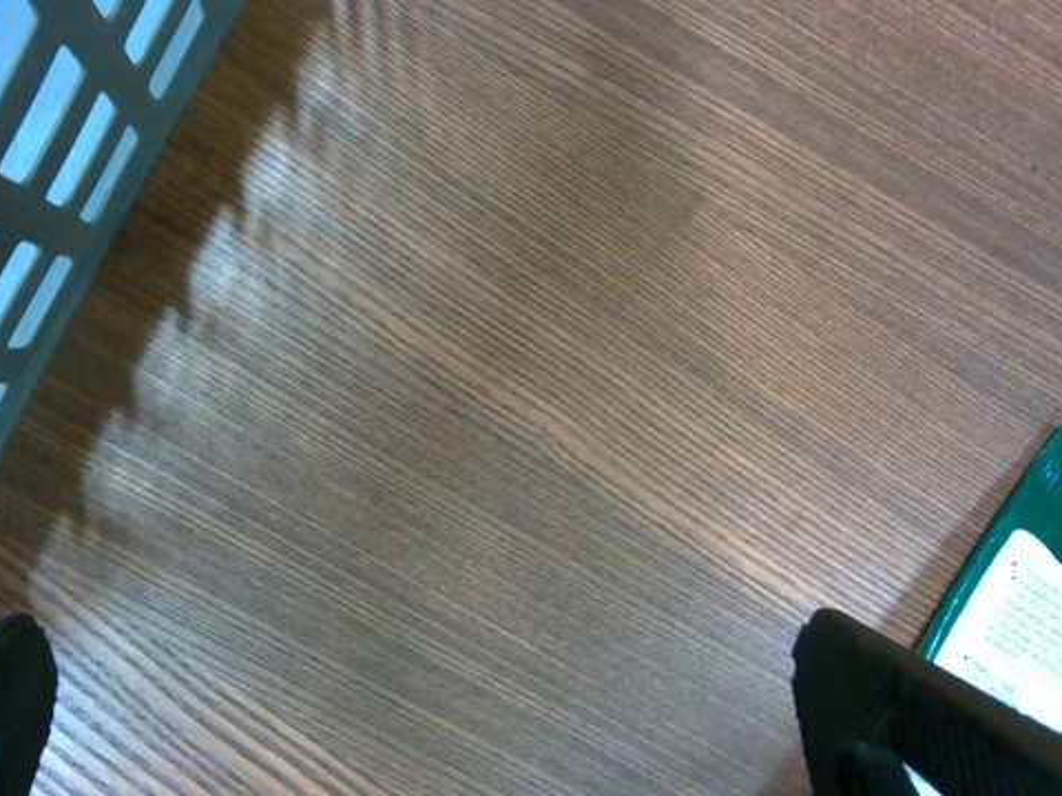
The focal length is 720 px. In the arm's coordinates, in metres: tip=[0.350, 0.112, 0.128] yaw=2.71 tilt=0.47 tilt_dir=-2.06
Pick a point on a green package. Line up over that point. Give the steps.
Green package: pixel (1029, 633)
Going straight down, the gripper lands at: (412, 507)
Offset right in the image ≈ 0.205 m
Offset up in the image ≈ -0.040 m
Image right, in the arm's axes = (cos(yaw), sin(yaw)) = (cos(2.71), sin(2.71)) = (-0.908, 0.418)
Image up, in the arm's axes = (-sin(yaw), cos(yaw)) = (-0.418, -0.908)
Move = offset right × image right + offset up × image up = 0.205 × (-0.908, 0.418) + (-0.040) × (-0.418, -0.908) = (-0.169, 0.122) m
Target = tip + move = (0.350, 0.112) + (-0.169, 0.122) = (0.181, 0.234) m
Length of the move = √((-0.169)² + 0.122²) = 0.208 m
Lined up already (within 0.02 m)? 0.208 ≥ 0.02, so no
